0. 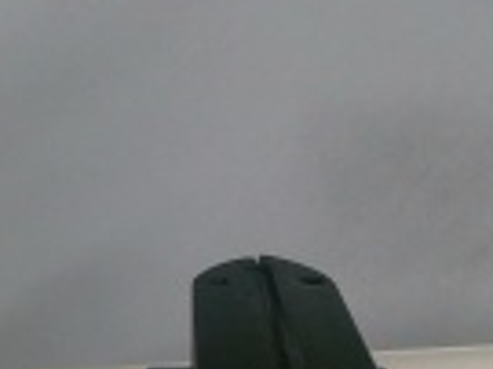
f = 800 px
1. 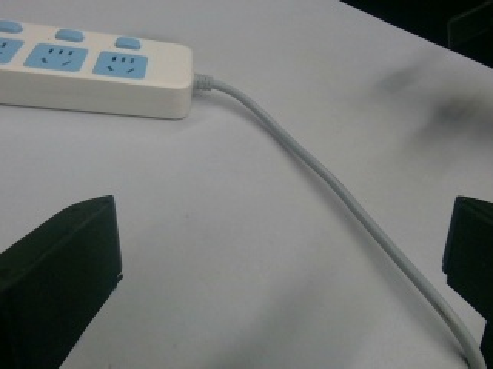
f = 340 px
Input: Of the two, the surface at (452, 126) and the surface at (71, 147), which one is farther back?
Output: The surface at (452, 126) is deeper.
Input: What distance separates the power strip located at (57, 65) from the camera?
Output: I'd estimate 22.6 cm.
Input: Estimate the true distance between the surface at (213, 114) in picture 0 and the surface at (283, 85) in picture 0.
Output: It comes to 2.1 cm.
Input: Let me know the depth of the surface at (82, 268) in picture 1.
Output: Somewhere near 7.3 cm.
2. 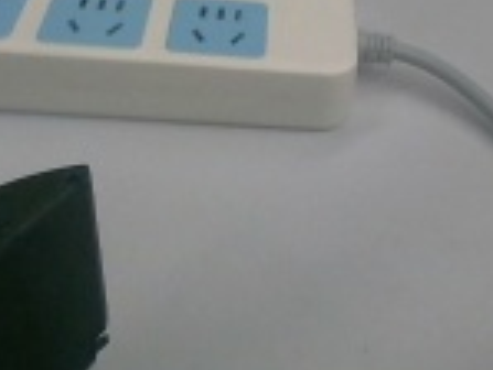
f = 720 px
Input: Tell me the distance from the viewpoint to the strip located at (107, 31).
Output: Somewhere near 26.0 cm.
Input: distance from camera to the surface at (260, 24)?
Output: Maybe 26.7 cm.
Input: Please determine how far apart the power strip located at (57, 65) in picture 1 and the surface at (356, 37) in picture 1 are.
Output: It's about 37.9 cm.
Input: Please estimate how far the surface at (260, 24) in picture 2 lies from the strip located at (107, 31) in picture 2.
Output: Approximately 5.3 cm.
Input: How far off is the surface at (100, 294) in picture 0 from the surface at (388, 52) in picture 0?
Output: roughly 10.4 cm
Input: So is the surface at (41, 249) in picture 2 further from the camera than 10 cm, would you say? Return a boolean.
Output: false
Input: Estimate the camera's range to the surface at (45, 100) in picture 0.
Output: Close to 19.5 cm.
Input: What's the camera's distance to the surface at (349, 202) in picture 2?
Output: Somewhere near 25.1 cm.
